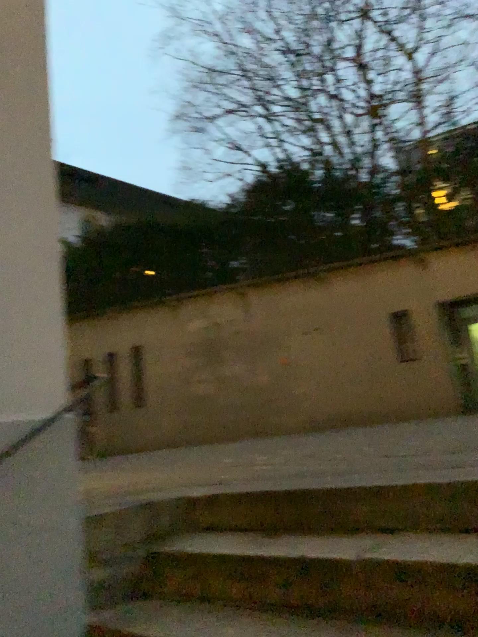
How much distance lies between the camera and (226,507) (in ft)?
7.23

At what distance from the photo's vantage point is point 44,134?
214 centimetres

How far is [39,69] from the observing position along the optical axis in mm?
2207

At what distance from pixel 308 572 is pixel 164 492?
81 centimetres

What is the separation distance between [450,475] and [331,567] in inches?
19.7

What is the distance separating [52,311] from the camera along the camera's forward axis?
197 cm

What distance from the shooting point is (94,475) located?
251 cm

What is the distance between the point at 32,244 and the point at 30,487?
88 centimetres

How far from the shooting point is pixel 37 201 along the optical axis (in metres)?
2.06

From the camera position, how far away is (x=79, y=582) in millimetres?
1898

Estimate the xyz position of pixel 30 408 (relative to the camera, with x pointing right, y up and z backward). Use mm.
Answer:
(-724, -336, -1852)

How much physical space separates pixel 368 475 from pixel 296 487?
313 millimetres

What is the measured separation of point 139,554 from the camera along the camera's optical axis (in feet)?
6.46

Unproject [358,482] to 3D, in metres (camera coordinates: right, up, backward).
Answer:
(0.44, -0.63, -1.96)

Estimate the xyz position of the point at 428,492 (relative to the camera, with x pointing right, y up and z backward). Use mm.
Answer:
(632, -602, -1769)

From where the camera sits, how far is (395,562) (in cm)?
154

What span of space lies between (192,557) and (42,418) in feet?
2.59
